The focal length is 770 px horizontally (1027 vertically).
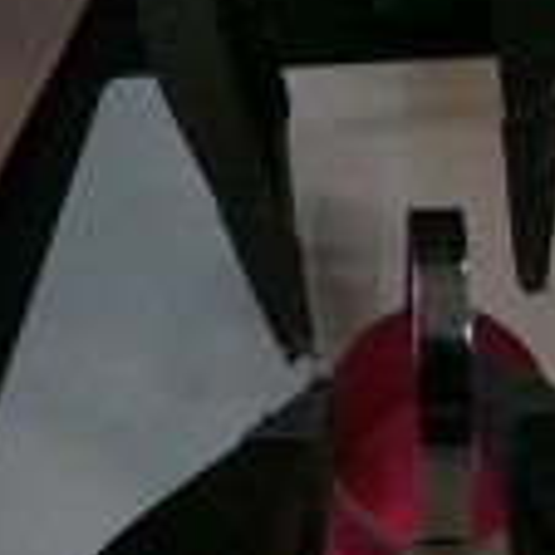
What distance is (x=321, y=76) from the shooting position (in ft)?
1.090

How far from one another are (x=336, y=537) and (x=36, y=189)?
0.189 metres

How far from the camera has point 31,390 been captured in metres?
0.256

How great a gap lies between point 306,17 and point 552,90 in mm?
211

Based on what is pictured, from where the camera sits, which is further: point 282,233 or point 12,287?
point 12,287

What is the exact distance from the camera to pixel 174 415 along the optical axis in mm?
242

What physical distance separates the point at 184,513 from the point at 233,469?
0.47 inches

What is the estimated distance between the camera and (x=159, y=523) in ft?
0.314

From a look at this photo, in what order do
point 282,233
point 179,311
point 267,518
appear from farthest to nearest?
1. point 179,311
2. point 282,233
3. point 267,518

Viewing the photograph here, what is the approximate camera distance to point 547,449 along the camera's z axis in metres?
0.100

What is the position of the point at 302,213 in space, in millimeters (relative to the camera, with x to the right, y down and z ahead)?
(10, -18, 286)

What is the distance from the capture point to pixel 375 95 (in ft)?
1.049

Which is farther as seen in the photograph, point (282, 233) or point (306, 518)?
point (282, 233)

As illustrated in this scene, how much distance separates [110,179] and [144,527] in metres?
0.229

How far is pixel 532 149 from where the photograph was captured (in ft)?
0.565

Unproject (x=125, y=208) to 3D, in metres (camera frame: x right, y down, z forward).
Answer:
(-0.057, -0.020, 0.301)

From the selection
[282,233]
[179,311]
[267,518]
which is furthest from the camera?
[179,311]

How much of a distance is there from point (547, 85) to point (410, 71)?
16.0cm

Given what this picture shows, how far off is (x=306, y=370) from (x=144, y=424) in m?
0.051

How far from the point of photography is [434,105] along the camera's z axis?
31.1 centimetres

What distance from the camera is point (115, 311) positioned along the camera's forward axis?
0.271 m

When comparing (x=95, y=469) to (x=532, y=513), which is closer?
(x=532, y=513)

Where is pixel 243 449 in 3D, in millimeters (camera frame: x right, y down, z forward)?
(-5, 19, 113)
